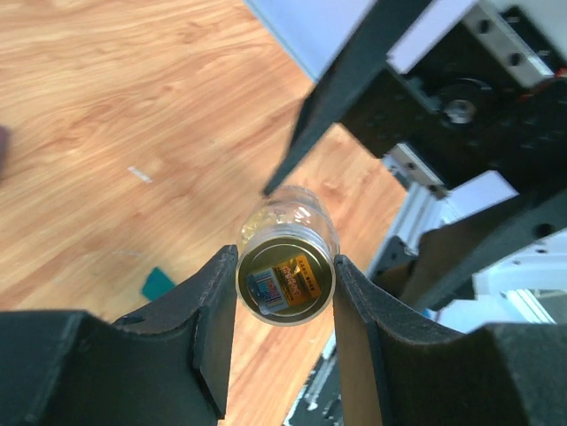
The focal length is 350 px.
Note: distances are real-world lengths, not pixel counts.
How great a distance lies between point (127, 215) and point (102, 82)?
0.166m

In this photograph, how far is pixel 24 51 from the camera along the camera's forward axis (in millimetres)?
357

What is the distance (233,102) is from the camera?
0.495 meters

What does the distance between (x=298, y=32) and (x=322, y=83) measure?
58.3cm

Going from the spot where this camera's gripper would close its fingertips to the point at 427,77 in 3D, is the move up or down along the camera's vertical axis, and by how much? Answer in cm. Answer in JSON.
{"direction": "up", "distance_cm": 9.0}

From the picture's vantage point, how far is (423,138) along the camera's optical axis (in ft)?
0.655

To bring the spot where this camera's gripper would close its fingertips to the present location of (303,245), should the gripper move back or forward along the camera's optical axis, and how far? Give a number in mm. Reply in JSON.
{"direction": "back", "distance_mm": 18}

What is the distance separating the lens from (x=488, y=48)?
0.155 m

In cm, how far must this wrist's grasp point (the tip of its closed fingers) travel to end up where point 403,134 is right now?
10.3

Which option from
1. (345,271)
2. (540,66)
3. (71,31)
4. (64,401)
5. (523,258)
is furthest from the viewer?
(71,31)

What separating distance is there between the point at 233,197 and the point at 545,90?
339 mm

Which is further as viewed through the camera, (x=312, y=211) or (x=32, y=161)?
(x=32, y=161)

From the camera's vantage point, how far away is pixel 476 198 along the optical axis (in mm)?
693

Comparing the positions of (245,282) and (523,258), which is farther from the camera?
(523,258)

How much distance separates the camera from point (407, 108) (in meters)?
0.183

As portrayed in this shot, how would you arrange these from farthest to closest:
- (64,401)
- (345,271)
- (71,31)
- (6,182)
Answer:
(71,31)
(6,182)
(345,271)
(64,401)

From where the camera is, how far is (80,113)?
365mm

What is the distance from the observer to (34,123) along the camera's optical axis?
335 mm

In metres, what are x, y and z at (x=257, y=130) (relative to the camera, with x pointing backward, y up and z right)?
(-0.500, 0.123, -0.046)

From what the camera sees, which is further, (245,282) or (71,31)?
(71,31)

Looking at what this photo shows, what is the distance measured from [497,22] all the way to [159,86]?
392mm

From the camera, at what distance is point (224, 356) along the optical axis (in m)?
0.116

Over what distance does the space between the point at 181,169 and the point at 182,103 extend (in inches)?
3.86

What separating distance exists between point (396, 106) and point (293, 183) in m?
0.319

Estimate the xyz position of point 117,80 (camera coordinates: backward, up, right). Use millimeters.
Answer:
(-405, 160, -203)

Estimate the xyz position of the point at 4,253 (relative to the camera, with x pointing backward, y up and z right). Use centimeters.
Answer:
(-28.4, -3.1, -23.7)

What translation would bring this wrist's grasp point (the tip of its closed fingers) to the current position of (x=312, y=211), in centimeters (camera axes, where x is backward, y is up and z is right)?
(-1.3, 2.1, 1.2)
